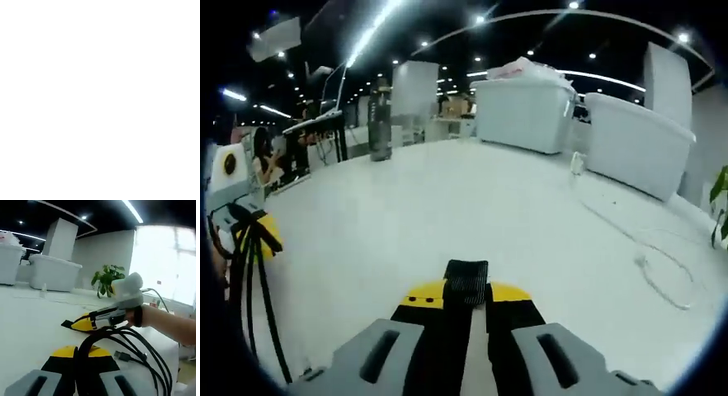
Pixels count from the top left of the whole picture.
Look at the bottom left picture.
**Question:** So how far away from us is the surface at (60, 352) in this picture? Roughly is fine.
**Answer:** The camera is 8 cm from the surface at (60, 352).

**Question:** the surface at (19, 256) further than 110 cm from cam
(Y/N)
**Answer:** N

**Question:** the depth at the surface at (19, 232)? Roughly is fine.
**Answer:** It's about 305 cm away.

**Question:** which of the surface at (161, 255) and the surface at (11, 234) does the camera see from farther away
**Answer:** The surface at (161, 255).

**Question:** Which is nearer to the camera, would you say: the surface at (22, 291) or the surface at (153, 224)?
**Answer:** The surface at (22, 291), it seems.

